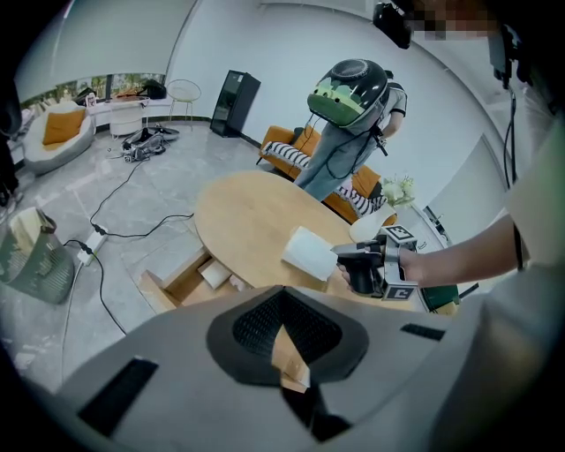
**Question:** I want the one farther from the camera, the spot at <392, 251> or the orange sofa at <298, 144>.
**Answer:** orange sofa at <298, 144>

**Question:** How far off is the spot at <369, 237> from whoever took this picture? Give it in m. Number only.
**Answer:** 0.475

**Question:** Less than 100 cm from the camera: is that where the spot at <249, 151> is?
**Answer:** no

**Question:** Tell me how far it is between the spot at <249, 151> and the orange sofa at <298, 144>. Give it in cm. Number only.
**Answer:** 73.5

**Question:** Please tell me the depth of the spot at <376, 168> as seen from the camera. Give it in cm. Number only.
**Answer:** 148.7

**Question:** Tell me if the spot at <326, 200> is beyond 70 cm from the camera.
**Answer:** yes

